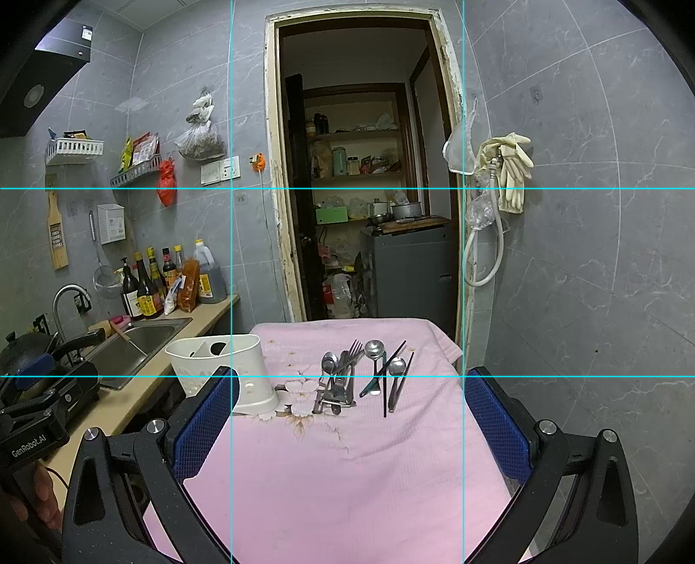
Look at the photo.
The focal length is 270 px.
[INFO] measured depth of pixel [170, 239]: 0.94 metres
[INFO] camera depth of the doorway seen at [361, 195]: 2.17 metres
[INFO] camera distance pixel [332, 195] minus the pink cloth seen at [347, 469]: 1.87 metres
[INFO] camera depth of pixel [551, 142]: 0.49 metres
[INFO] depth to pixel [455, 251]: 1.07 metres
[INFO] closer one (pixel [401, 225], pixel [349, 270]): Pixel [401, 225]
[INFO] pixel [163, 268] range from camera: 0.93 metres
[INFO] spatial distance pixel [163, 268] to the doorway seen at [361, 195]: 1.70 metres
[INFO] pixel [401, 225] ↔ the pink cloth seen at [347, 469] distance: 1.26 metres
